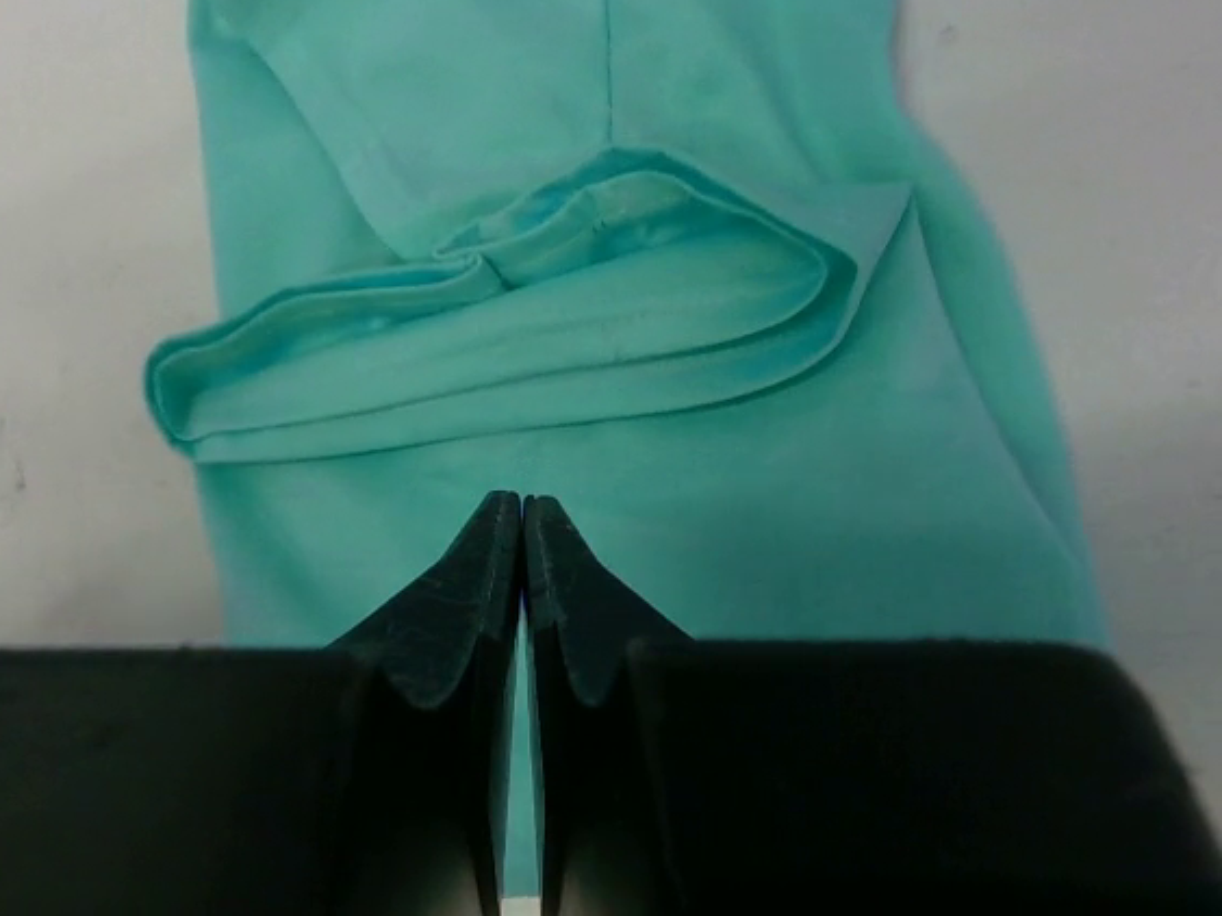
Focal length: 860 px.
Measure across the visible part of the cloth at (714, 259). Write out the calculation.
True span ~ 23.7 cm
Opposite edges: (215, 259), (1003, 259)
Span in pixels = 1003 - 215 = 788 px
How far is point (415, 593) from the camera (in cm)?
9.7
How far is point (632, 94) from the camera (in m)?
0.238
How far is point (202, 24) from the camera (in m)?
0.304
